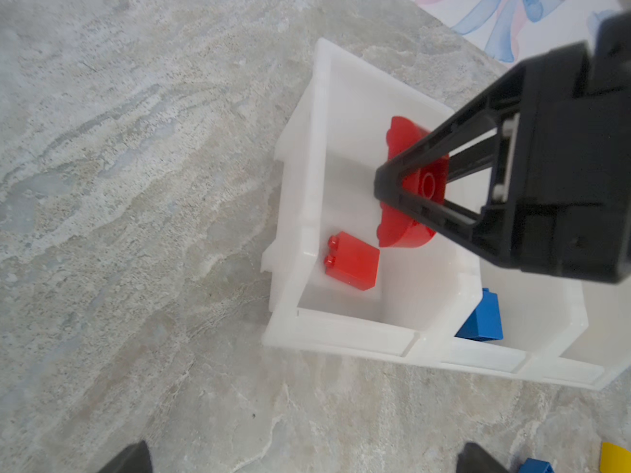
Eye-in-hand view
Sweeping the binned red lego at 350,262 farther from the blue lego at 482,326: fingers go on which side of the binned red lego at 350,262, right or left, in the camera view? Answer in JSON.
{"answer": "right"}
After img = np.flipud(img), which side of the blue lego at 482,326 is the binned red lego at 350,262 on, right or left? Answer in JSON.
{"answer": "left"}
